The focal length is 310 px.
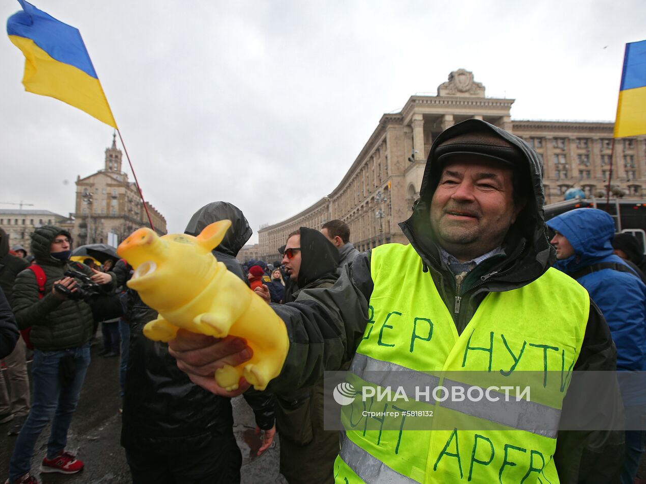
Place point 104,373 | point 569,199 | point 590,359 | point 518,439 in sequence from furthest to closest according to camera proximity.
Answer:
point 569,199
point 104,373
point 590,359
point 518,439

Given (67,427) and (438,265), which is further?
(67,427)

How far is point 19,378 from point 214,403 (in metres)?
4.06

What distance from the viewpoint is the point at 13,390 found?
4.14m

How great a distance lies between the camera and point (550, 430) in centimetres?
118

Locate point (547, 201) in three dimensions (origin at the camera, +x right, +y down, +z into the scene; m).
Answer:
(31.91, -5.78, 44.38)

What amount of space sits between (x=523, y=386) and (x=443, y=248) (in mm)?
651

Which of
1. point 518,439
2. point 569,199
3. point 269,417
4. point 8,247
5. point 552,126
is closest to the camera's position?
point 518,439

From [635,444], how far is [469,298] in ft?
8.52

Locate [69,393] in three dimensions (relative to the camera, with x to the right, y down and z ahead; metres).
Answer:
(-2.55, 1.53, 3.16)

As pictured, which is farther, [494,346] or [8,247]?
[8,247]

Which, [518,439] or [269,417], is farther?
[269,417]

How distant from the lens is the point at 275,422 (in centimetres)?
289

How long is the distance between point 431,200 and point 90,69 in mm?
3462

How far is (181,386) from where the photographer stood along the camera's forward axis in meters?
1.82

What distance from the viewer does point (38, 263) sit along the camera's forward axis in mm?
3333

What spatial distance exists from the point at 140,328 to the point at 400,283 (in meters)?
1.63

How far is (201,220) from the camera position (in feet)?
6.80

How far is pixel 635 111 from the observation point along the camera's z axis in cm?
425

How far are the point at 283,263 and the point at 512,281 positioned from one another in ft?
9.08

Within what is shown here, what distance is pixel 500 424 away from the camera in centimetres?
114

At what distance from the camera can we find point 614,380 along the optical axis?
1.40 metres

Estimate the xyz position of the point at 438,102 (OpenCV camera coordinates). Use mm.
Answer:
(14574, -17495, 39308)
